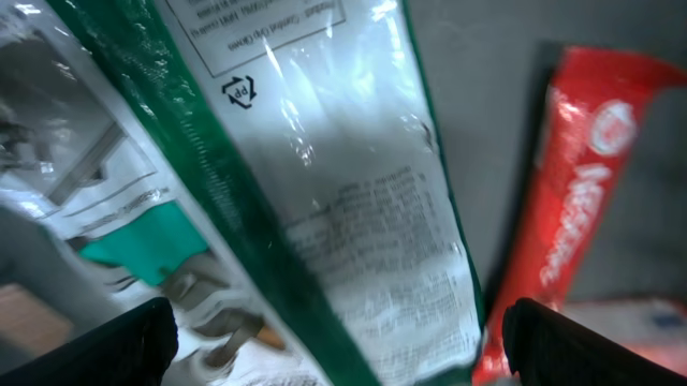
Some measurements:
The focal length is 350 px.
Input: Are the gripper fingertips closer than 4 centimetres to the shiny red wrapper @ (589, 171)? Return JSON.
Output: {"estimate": false}
